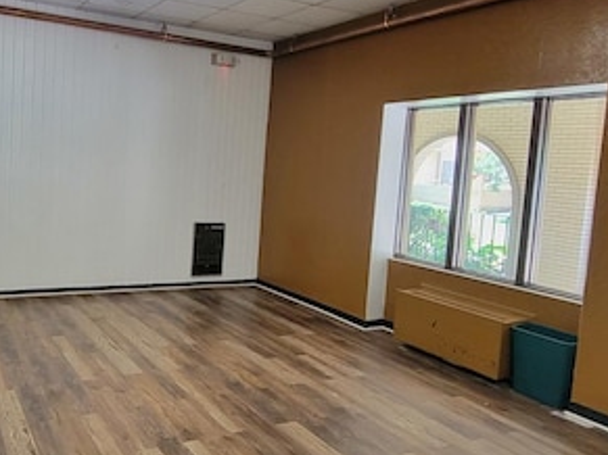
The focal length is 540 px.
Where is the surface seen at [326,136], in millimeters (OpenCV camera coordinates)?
(159, -967, 5889)

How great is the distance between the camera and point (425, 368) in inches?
182

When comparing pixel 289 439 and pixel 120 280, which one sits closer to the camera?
pixel 289 439

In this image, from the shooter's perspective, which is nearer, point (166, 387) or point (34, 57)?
point (166, 387)

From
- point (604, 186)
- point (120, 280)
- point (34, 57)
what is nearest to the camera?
point (604, 186)

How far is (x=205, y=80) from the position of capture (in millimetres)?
6042

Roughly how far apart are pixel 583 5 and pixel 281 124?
3.20 m

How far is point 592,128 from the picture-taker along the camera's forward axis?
4473 mm

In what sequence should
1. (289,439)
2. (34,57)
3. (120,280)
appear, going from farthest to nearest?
(120,280), (34,57), (289,439)

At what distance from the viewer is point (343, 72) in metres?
5.68

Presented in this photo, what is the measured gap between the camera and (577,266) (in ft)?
14.9

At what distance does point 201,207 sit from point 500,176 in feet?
9.93

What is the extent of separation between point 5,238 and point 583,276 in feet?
15.8

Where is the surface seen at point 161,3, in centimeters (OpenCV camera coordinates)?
(-135, -213, 482)

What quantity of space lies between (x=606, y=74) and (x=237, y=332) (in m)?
3.20

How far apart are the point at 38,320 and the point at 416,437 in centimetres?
310

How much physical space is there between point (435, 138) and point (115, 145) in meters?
3.15

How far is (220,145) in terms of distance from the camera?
248 inches

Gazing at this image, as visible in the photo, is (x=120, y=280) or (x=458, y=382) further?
(x=120, y=280)

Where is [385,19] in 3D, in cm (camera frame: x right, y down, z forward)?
(65, -188, 513)

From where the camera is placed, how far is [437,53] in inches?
190

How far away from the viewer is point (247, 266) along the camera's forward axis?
22.3 feet

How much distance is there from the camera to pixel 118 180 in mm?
5538
